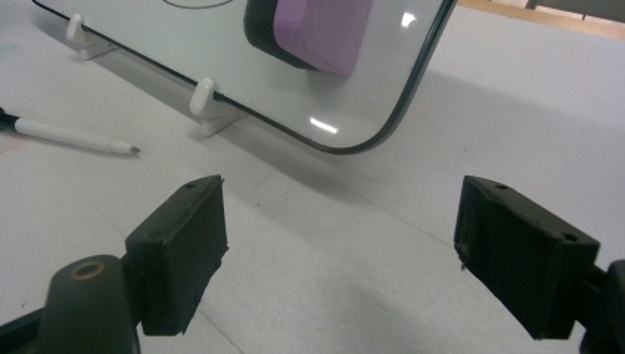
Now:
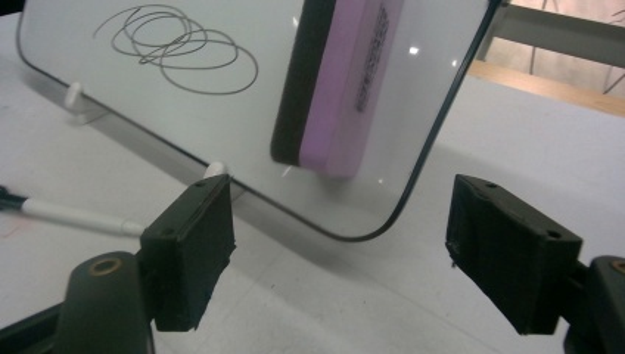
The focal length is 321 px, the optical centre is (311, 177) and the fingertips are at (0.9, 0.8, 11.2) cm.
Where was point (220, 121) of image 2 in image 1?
[209, 36]
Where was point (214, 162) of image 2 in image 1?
[203, 79]
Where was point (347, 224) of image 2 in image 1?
[339, 134]
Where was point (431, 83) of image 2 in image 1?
out of view
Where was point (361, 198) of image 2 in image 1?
[356, 104]
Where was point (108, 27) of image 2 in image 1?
out of view
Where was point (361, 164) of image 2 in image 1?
[356, 65]
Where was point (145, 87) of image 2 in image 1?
[139, 10]
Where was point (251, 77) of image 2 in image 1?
out of view
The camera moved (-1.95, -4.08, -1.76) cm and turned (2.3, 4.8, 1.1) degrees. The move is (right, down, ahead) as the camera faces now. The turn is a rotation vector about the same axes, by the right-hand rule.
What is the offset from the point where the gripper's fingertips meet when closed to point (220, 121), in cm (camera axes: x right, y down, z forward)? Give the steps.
In image 1: (209, 36)
Lens distortion: small
Without the rotation = (209, 36) rotated by (-2.3, -4.8, -1.1) degrees = (178, 49)
Shift in y = 49 − 121 = -72 px
Pixels from centre = 49 − 177 = -128 px
Depth = (focal length × move down − pixels from centre × move ahead) ÷ shift = (321 × (-4.08) − (-128) × (-1.76)) ÷ (-72) = (-1309.68 − 225.28) ÷ (-72) = -1534.96 ÷ (-72) = 21.3 cm
Right of the camera = (x − centre x) × depth ÷ focal length = (220 − 311) × 21.3 ÷ 321 = -6.0 cm
Down from the camera = (y − centre y) × depth ÷ focal length = (121 − 177) × 21.3 ÷ 321 = -3.7 cm
Offset = (right, down, depth) − fingertips = (-6.0, -3.7, 21.3) − (0.9, 0.8, 11.2) = (-6.9, -4.5, 10.1) cm
If I closed now, would that point be between the fingertips? no
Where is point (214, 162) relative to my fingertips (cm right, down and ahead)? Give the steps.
In image 1: (203, 79)
Lens distortion: small
Without the rotation = (203, 79) rotated by (-2.3, -4.8, -1.1) degrees = (172, 92)
Shift in y = 92 − 162 = -70 px
Pixels from centre = 92 − 177 = -85 px
Depth = (focal length × move down − pixels from centre × move ahead) ÷ shift = (321 × (-4.08) − (-85) × (-1.76)) ÷ (-70) = (-1309.68 − 149.6) ÷ (-70) = -1459.28 ÷ (-70) = 20.8 cm
Right of the camera = (x − centre x) × depth ÷ focal length = (214 − 311) × 20.8 ÷ 321 = -6.3 cm
Down from the camera = (y − centre y) × depth ÷ focal length = (162 − 177) × 20.8 ÷ 321 = -1.0 cm
Offset = (right, down, depth) − fingertips = (-6.3, -1.0, 20.8) − (0.9, 0.8, 11.2) = (-7.2, -1.8, 9.6) cm
If I closed now, would that point be between the fingertips? no
